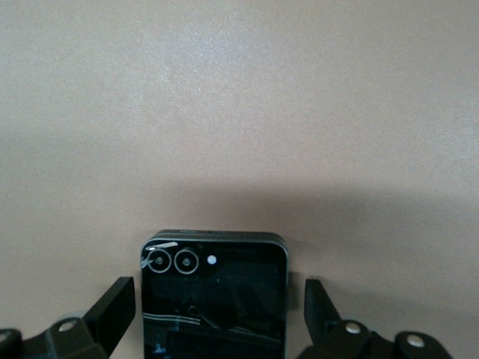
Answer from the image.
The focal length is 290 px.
How far off is the black phone at pixel (x=215, y=300) from the hand's fingertips?
1: 1.0 inches 2: 0.2 inches 3: 0.3 inches 4: 0.6 inches
1: 1.0 inches
